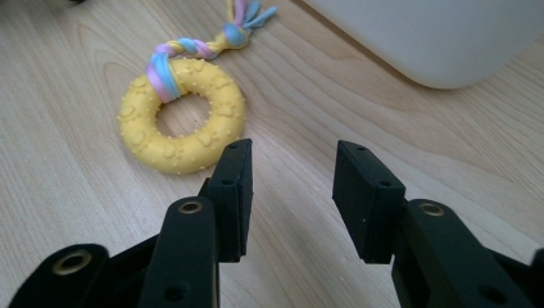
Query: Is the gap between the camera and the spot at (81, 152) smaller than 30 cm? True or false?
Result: true
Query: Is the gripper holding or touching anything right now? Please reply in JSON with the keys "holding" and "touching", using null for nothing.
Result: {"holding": null, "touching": null}
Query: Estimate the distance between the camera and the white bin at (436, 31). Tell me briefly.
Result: 12.9 cm.
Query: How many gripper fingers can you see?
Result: There are two gripper fingers in view.
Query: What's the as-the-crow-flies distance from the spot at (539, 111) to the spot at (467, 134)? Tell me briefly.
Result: Somewhere around 4.7 cm.
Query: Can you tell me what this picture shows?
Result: A black two-fingered gripper is open above a light wood-grain surface, with a yellow bumpy ring that has a pastel braided rope tied to it and part of a smooth white object nearby.
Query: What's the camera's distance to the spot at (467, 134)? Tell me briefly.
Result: It's 15.8 cm away.
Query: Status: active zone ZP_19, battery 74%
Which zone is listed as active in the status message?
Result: The active zone is ZP_19.
